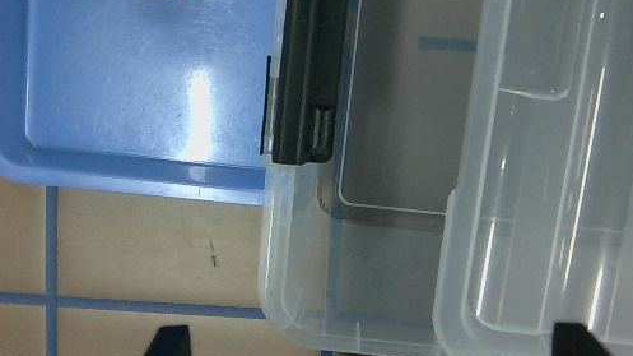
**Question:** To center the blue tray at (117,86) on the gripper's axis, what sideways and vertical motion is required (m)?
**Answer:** Go 0.184 m left and 0.049 m up.

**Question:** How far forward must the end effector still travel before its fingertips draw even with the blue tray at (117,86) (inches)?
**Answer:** Looks like 12.7 in.

